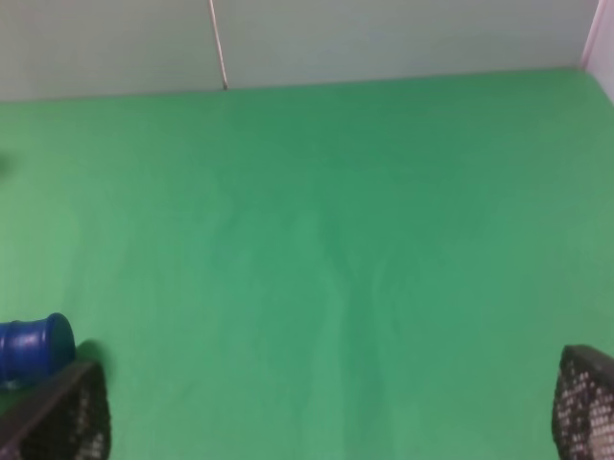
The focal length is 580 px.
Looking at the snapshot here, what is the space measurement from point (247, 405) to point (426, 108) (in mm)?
403

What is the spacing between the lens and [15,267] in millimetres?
506

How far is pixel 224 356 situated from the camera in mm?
436

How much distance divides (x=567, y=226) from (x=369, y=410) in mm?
258

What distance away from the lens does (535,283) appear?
0.478m

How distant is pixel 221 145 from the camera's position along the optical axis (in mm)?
623

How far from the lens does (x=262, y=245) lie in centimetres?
51.7

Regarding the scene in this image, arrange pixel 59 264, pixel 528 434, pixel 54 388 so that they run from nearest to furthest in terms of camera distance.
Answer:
pixel 54 388
pixel 528 434
pixel 59 264

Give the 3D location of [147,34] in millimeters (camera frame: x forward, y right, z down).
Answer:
(652, -179, -219)

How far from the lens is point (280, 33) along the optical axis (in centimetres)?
66.0

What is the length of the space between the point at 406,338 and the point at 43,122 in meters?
0.478

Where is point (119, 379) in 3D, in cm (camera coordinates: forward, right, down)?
(42.5, -13.7, 10.8)

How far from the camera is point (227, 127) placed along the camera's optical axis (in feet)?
2.117

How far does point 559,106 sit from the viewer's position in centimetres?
65.6

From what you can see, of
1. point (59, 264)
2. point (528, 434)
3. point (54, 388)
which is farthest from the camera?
point (59, 264)

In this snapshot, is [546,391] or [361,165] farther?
[361,165]

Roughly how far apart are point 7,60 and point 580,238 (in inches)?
24.78

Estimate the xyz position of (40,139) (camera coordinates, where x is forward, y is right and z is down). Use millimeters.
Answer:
(639, -290, -100)

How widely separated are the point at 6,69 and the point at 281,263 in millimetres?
422

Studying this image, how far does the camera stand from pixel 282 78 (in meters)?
0.698

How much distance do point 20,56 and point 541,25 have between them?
59.0 cm

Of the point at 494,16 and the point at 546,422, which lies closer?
the point at 546,422
